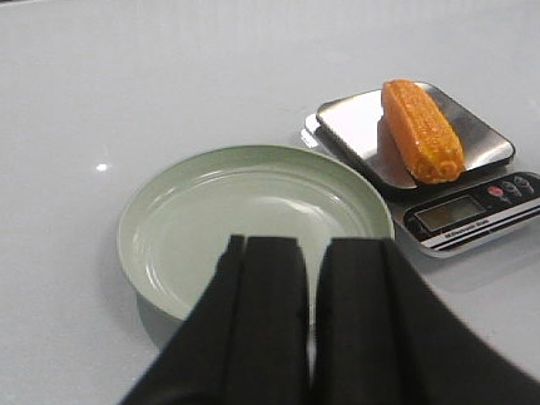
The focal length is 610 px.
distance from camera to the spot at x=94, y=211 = 19.9 inches
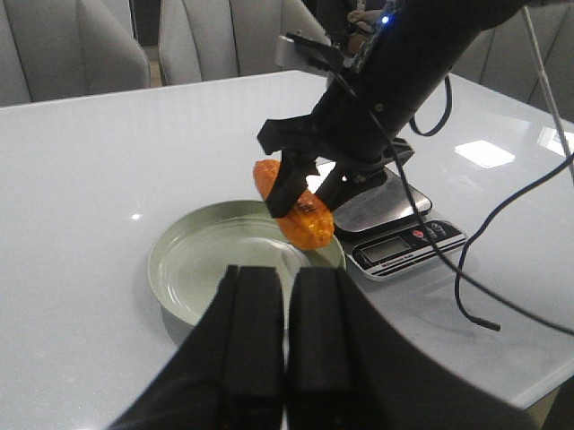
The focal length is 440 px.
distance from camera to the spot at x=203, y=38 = 46.2 inches
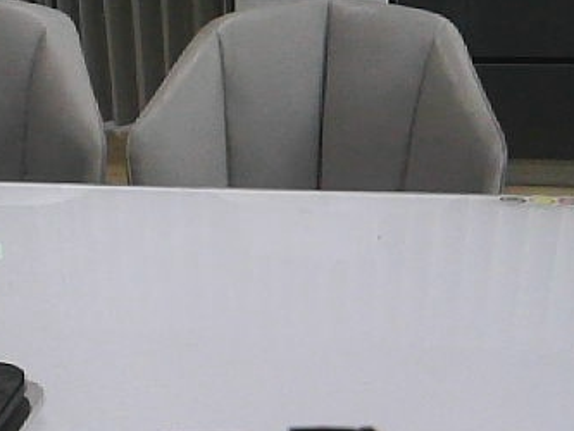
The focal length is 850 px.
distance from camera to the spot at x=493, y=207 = 32.9 inches
